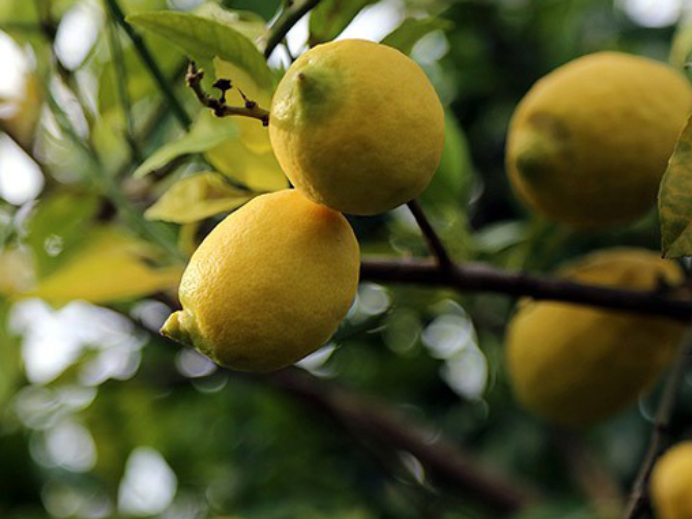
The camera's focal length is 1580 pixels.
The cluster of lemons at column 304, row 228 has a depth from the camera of 56 cm.
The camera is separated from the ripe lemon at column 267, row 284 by 55 cm.
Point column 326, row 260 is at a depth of 55 cm.
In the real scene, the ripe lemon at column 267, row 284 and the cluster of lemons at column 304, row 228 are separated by 3 cm, point to point.
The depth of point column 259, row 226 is 56 cm.
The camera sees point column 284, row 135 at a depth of 55 cm.
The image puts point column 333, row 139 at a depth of 54 cm.
